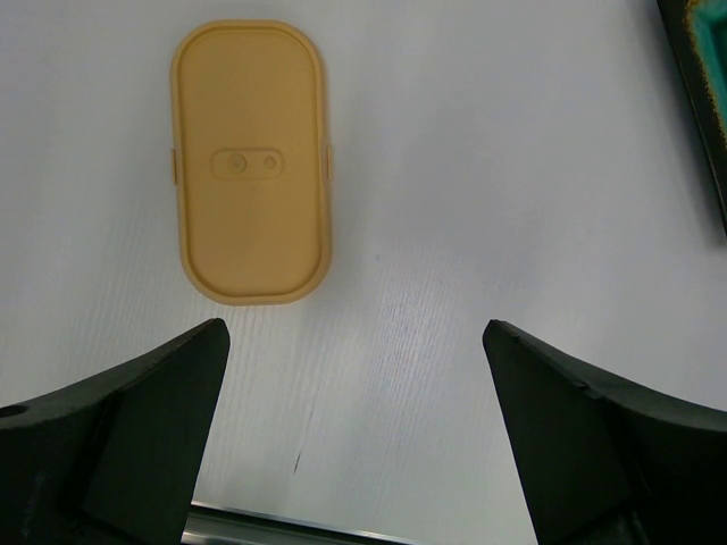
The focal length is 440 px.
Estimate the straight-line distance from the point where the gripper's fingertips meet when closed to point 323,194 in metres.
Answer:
0.17

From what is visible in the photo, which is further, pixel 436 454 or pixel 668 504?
pixel 436 454

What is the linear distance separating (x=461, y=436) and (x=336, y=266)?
15.3cm

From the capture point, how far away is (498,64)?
30.5 cm

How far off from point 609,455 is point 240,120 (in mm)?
279

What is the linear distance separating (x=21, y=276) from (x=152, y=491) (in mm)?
269

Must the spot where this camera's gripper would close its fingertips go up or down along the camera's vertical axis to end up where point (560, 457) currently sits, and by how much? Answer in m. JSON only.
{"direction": "down", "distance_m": 0.021}

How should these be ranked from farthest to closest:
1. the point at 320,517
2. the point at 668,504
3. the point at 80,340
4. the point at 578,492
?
the point at 320,517 → the point at 80,340 → the point at 578,492 → the point at 668,504

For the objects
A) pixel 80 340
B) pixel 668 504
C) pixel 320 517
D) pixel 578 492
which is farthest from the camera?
pixel 320 517

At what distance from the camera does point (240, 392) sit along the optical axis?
1.002ft

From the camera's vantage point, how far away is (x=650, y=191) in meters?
0.32

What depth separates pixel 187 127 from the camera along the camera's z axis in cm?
28.7

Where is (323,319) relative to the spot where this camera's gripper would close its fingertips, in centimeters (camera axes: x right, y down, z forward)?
(-2.7, 1.0, 15.8)

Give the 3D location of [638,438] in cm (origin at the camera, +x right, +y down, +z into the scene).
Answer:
(4.3, 2.6, 6.9)

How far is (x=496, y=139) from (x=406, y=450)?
23.0 cm

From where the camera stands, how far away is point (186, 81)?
285 mm

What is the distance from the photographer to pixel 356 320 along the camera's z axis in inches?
12.15

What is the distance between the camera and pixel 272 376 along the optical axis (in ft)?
1.00

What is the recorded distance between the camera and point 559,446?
0.10 m

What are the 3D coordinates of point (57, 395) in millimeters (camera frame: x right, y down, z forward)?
(-60, 23, 85)

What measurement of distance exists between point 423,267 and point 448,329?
4.8cm

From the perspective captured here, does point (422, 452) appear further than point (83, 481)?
Yes

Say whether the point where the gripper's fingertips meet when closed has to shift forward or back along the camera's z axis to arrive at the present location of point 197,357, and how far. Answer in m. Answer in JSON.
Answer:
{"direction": "back", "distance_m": 0.029}

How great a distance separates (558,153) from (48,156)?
1.134ft

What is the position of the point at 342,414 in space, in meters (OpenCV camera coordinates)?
(-0.016, 0.098, 0.312)

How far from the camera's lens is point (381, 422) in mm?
314

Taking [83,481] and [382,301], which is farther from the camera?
[382,301]
